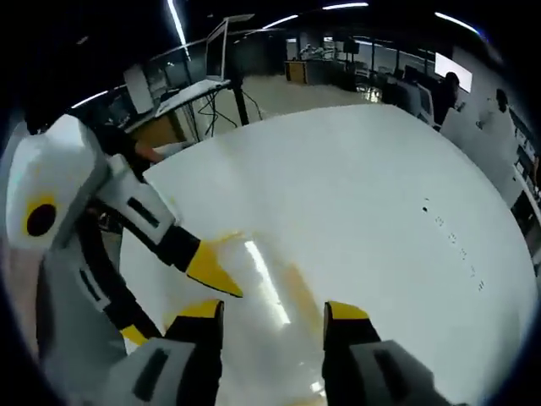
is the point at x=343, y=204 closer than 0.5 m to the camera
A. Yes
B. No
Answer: A
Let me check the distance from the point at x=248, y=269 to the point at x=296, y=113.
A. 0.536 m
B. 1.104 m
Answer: A
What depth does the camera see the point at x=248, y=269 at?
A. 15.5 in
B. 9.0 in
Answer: B
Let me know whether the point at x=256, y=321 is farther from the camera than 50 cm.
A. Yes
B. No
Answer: B
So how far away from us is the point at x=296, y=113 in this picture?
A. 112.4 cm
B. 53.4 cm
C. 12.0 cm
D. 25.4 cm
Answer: B
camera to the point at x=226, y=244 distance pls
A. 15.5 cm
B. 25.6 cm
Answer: B
